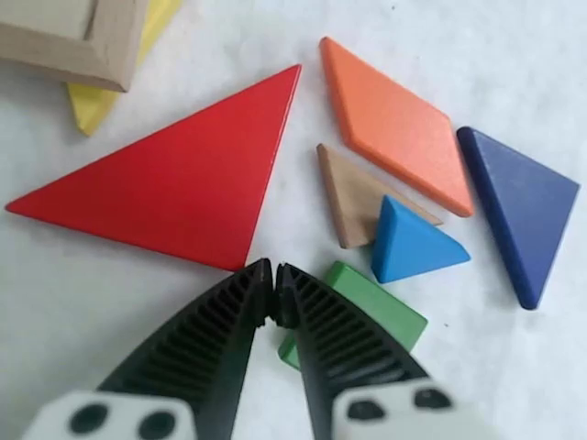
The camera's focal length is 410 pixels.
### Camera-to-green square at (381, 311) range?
12.4 cm

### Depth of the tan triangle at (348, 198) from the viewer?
13.0 cm

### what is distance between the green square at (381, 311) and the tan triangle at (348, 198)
3.6 cm

